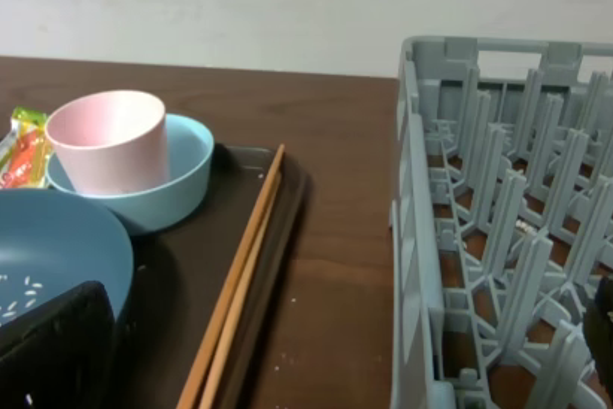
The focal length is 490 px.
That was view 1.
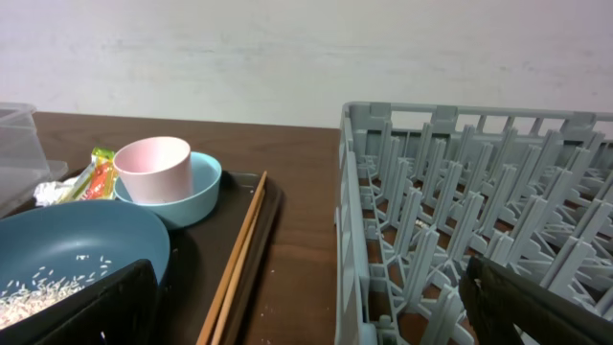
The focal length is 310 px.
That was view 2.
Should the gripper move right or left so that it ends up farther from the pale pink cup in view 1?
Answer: right
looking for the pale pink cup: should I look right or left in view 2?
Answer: left
